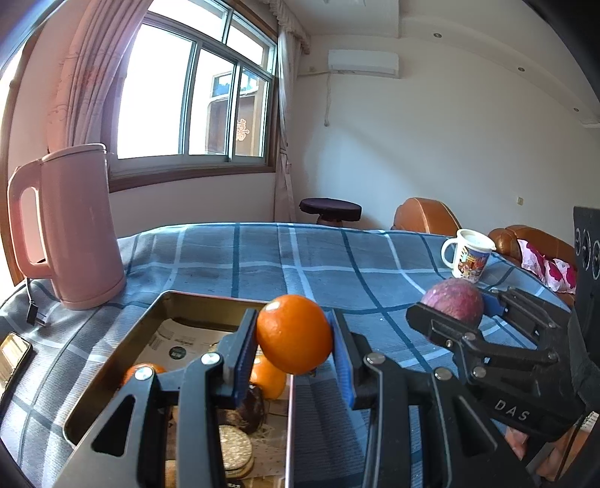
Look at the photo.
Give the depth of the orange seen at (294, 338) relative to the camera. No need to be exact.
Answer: 4 inches.
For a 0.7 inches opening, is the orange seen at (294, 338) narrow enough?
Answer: No.
